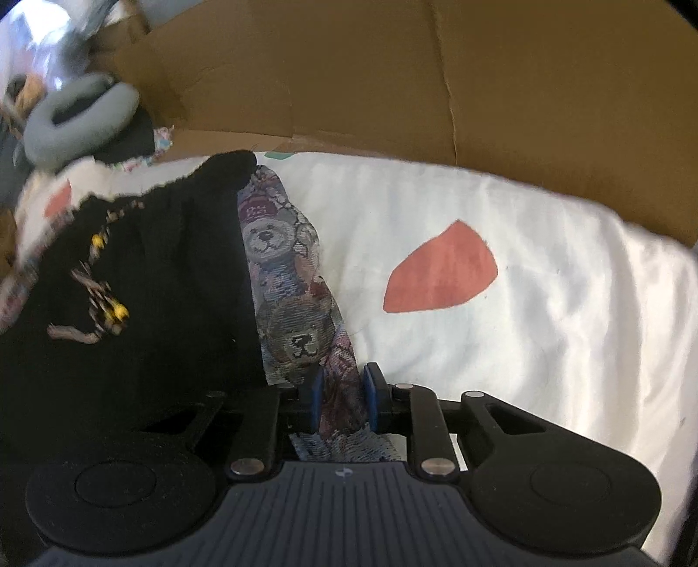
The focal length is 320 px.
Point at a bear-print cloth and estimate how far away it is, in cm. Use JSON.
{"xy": [301, 329], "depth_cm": 15.9}
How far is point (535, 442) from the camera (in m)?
0.06
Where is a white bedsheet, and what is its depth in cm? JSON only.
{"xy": [583, 333], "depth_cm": 14.7}
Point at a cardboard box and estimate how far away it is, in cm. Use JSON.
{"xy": [573, 97], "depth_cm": 15.7}
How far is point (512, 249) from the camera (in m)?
0.19
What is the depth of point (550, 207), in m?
0.20
